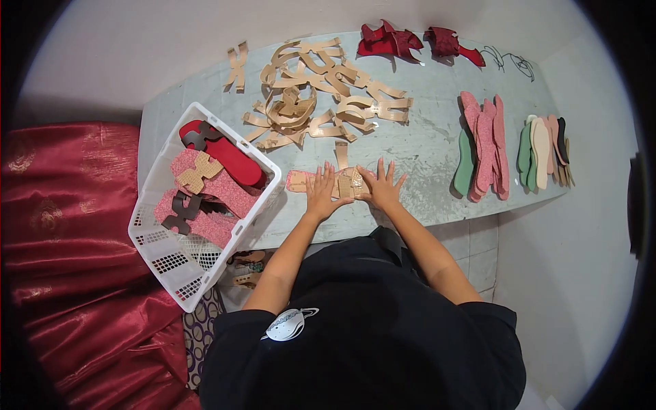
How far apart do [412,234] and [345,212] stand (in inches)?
8.84

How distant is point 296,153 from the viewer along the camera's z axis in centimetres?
57.6

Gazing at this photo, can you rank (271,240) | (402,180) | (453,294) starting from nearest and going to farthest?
(453,294)
(402,180)
(271,240)

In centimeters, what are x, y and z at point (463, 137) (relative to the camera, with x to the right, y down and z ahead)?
(43.7, -21.4, 52.1)

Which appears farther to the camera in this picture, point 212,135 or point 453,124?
point 453,124

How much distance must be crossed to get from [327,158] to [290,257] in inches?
11.69

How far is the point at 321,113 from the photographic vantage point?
0.572 metres

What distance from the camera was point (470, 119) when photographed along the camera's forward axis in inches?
18.84

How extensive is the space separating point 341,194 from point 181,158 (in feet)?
1.313

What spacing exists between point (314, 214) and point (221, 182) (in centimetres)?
23.6

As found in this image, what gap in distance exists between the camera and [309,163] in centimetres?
57.1

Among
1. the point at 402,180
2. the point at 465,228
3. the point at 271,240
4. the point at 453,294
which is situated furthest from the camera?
the point at 465,228

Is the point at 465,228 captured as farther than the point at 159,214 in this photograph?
Yes

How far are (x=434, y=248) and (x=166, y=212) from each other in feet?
1.920

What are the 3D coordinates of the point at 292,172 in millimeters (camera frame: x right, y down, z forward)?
(-81, -91, 574)

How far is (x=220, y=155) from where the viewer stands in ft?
1.438

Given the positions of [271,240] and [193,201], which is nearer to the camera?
[193,201]

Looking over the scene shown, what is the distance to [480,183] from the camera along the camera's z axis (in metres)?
0.467

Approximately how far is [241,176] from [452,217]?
58.2cm

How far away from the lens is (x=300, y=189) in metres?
0.574

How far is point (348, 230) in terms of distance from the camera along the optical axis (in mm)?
563

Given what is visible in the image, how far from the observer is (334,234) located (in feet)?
1.862

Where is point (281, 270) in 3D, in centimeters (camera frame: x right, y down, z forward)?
(-7.3, 11.7, 36.6)
